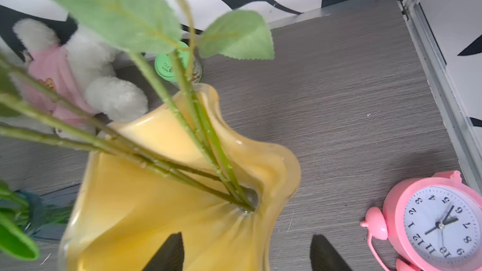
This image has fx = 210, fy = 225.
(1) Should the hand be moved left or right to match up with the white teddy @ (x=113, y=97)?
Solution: Left.
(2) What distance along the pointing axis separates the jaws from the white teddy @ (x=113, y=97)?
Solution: About 0.263 m.
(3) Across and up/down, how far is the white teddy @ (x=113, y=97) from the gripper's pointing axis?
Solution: Left: 0.234 m, down: 0.033 m.
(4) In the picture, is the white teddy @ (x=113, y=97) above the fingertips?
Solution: Yes.
